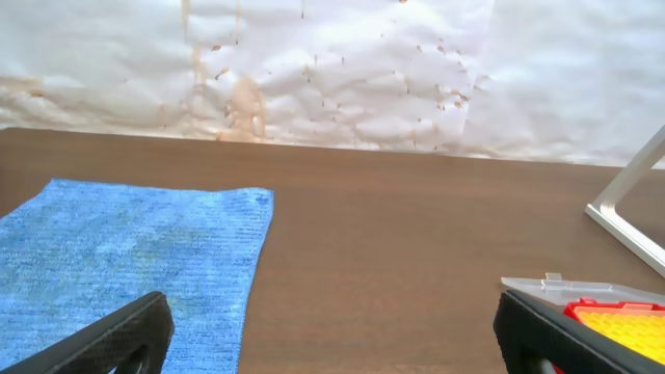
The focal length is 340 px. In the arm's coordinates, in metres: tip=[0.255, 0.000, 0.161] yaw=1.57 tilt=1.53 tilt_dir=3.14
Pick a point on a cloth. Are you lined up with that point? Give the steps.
Cloth: at (126, 264)
Going straight down, the gripper lands: below the picture
Gap right in the picture ~ -0.195 m
Gap up in the picture ~ 0.173 m
Picture right, in the arm's axes = (cos(yaw), sin(yaw)) = (cos(1.57), sin(1.57)) = (0.001, 1.000)
Picture up, in the arm's axes = (-sin(yaw), cos(yaw)) = (-1.000, 0.001)
Move = gap right * picture right + gap up * picture up = -0.195 * (0.001, 1.000) + 0.173 * (-1.000, 0.001) = (-0.173, -0.195) m
Goal = tip + move = (0.255, 0.000) + (-0.173, -0.195) = (0.082, -0.195) m
Length of the move = sqrt((-0.173)**2 + (-0.195)**2) = 0.261 m
Lined up (within 0.02 m)? 0.261 >= 0.02, so no
